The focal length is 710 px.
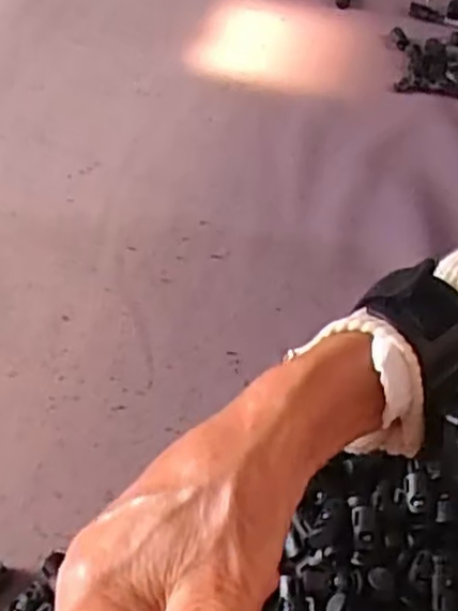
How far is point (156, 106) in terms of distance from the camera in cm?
56.0

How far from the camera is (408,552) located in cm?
34.2

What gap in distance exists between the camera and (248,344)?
43.5 centimetres

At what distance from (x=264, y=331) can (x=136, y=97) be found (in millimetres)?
235

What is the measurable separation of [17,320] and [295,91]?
0.955 ft

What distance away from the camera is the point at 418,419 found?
0.273m

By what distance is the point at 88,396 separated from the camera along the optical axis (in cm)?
42.1

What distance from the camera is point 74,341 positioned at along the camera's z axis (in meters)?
0.441

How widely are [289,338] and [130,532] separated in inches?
8.97

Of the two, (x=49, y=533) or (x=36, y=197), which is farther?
(x=36, y=197)

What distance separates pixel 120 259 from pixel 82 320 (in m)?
0.052

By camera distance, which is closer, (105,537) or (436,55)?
(105,537)

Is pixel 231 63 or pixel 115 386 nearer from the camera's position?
pixel 115 386

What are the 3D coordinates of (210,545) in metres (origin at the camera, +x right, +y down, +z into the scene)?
(-0.005, 0.071, 0.219)

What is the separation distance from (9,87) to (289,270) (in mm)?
282

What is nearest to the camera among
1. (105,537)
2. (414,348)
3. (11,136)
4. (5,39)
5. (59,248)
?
(105,537)

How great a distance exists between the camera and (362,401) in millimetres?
264

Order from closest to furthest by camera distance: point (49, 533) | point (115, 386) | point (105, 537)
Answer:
1. point (105, 537)
2. point (49, 533)
3. point (115, 386)

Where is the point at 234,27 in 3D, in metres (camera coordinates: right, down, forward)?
(0.006, -0.243, 0.618)

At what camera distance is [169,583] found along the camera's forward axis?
0.719 ft

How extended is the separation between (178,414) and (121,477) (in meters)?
0.045

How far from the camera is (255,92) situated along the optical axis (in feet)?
1.884

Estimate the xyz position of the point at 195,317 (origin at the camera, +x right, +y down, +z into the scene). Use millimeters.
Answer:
(-20, 7, 447)
